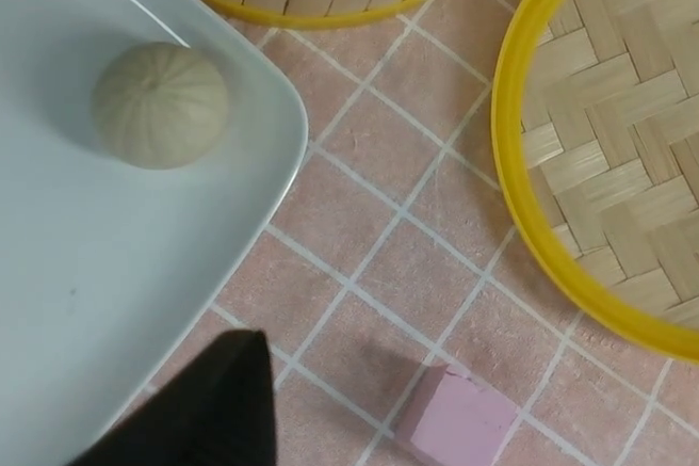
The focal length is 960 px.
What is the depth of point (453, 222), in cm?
44.6
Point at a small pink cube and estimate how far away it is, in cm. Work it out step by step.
Location: (457, 416)
Edges: (409, 401), (499, 446)
Apparent size = sqrt((499 - 409)**2 + (446 - 401)**2) = 101 px
Actual size ~ 4.2 cm
Depth = focal length * actual size / apparent size = 960 * 4.2 / 101 = 39.9 cm
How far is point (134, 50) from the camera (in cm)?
39.4
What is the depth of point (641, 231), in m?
0.46
